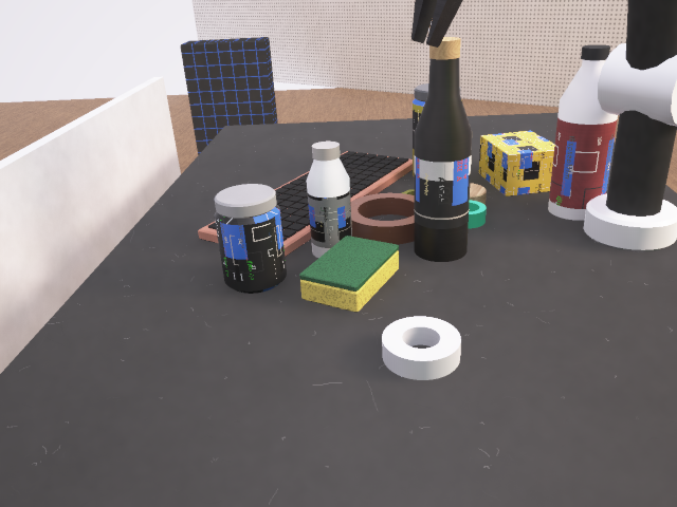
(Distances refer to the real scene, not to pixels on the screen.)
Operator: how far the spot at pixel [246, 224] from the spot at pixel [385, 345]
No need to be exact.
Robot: 19 cm
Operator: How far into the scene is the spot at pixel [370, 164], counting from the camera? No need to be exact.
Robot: 93 cm
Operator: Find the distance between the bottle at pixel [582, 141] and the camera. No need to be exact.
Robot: 70 cm
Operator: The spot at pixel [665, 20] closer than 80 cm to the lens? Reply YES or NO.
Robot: YES
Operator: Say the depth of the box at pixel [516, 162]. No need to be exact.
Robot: 81 cm
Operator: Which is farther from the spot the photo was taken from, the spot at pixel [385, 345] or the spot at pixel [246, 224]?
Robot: the spot at pixel [246, 224]
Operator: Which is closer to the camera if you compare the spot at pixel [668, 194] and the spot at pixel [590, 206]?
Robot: the spot at pixel [590, 206]
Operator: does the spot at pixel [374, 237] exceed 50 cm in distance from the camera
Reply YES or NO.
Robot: YES
